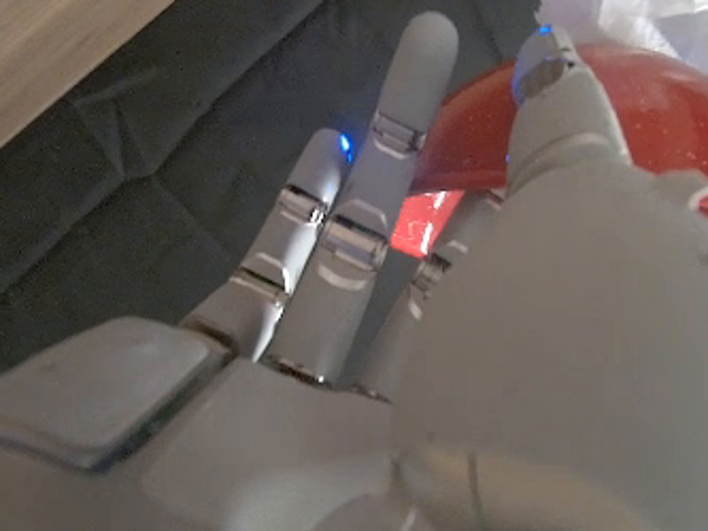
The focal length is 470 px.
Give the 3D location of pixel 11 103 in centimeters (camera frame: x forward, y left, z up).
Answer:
(43.8, 28.1, 12.4)

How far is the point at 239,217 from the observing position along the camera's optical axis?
1.919ft

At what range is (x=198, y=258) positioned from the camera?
0.60 metres

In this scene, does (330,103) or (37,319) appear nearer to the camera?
(330,103)

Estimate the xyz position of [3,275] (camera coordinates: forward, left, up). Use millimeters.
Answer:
(594, 396, -12)

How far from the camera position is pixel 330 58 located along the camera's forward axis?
526mm

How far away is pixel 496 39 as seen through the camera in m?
0.52

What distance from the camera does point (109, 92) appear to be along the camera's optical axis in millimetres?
530

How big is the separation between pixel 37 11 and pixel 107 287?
0.34 metres

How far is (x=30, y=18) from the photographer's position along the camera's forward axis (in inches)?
13.10

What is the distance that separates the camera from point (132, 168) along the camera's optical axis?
1.835ft

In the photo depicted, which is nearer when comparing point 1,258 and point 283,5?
point 283,5

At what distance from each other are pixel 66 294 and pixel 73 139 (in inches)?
6.84

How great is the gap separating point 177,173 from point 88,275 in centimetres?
16.2

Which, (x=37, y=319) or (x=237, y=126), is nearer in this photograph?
(x=237, y=126)

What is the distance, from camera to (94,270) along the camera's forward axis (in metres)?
0.60

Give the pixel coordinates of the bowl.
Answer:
[679,130]

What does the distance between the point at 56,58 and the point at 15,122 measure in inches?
4.05
